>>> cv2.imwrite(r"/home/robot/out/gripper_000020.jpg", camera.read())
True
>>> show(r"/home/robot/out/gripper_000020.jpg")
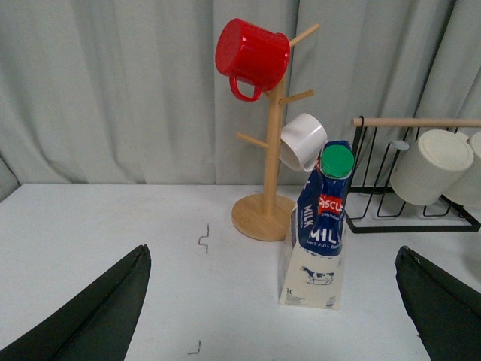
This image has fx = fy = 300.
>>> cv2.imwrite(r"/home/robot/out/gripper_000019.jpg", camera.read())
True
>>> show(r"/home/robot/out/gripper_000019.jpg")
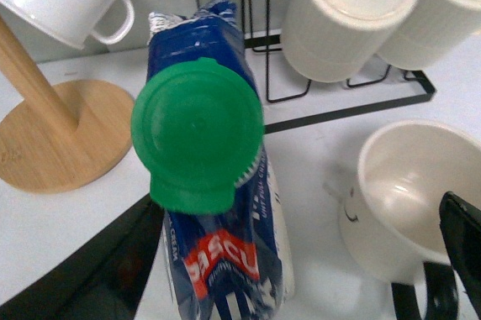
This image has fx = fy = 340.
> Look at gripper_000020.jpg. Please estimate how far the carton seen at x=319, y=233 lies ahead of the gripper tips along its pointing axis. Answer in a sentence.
The forward offset of the carton seen at x=319, y=233 from the gripper's fingertips along the tool axis is 15.1 centimetres.
